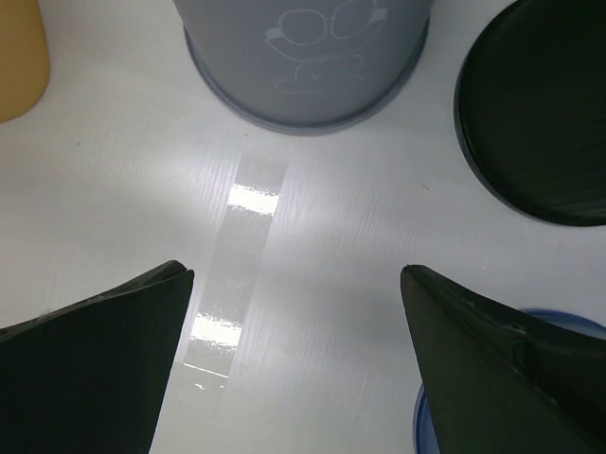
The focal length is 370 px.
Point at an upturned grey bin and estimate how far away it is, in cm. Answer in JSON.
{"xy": [303, 57], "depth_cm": 24.3}
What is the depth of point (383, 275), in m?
0.373
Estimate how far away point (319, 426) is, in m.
0.372
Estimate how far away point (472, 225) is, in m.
0.371
